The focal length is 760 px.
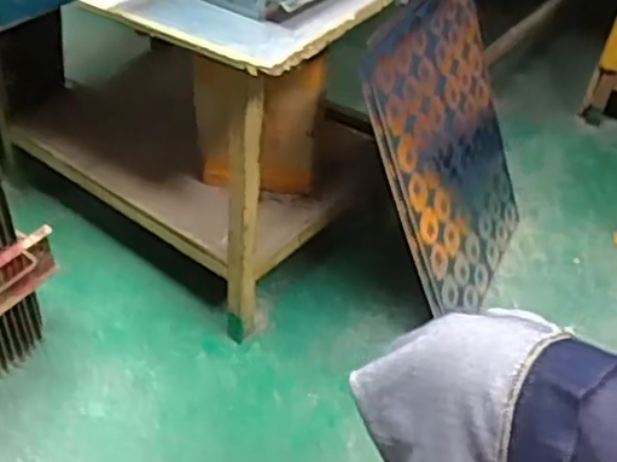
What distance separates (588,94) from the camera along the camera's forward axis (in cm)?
174.8

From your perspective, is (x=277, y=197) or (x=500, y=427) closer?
(x=500, y=427)

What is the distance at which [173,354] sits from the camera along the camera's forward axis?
44.45 inches

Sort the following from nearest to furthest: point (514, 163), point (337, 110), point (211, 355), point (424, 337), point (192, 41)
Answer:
1. point (424, 337)
2. point (192, 41)
3. point (211, 355)
4. point (337, 110)
5. point (514, 163)

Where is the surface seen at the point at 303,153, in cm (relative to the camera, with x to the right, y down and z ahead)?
(-0.9, -11.5, 113.9)

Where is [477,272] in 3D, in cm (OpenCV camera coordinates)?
(27.0, 6.6, 124.6)

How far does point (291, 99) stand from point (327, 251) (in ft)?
1.096

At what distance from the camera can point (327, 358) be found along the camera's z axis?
1153 mm

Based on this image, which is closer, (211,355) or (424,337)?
(424,337)

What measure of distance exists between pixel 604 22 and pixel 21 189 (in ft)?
4.619

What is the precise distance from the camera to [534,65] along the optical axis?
1.812 metres

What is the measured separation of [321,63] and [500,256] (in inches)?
20.88

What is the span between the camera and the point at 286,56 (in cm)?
80.6

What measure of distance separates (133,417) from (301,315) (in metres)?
0.310

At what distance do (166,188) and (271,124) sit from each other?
0.220 metres

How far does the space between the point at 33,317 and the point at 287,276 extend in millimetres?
401

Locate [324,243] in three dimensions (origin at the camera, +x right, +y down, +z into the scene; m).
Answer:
(0.024, 0.020, 1.278)

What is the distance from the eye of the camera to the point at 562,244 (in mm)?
1380

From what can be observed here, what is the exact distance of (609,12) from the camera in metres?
1.893

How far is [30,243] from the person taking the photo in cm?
97.7

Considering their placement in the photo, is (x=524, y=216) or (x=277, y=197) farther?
(x=524, y=216)

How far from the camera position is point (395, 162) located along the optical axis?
1.019 meters

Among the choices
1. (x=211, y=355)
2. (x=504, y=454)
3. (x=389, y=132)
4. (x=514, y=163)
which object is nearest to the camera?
(x=504, y=454)
